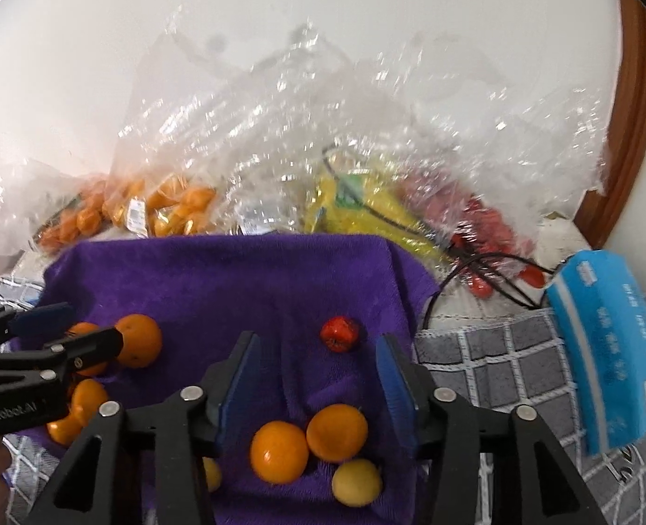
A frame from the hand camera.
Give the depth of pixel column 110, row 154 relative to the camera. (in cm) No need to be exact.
32
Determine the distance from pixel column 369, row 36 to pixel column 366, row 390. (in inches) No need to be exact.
13
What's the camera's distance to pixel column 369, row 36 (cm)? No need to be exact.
23
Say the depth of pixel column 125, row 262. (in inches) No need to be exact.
9
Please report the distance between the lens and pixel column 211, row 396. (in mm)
72
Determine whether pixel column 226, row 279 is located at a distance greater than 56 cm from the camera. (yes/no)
No.
